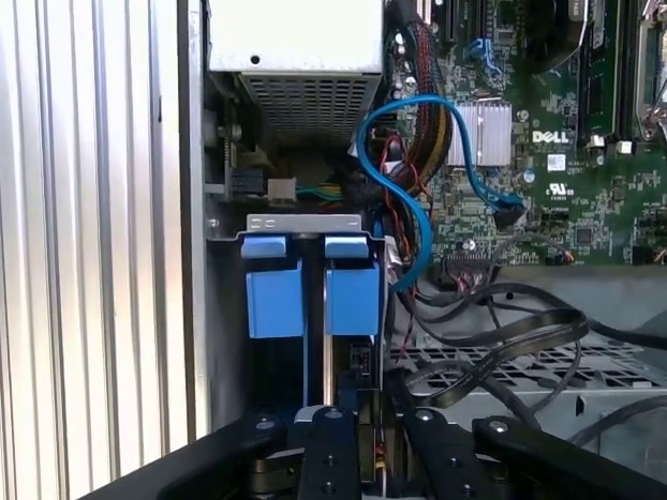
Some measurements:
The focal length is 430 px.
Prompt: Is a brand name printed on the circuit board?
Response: Yes, a brand name is printed on the circuit board.

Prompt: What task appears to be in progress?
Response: Servicing the inside of a desktop computer

Prompt: does the blue-framed disk at 352,300 exceed 400 millimetres in distance from the camera
Return a boolean.
Response: false

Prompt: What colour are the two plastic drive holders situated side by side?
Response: Blue

Prompt: How much distance separates the camera from the point at 523,233? Tell me briefly.
Response: Its depth is about 301 millimetres.

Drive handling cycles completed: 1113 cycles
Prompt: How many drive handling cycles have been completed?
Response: 1113 cycles

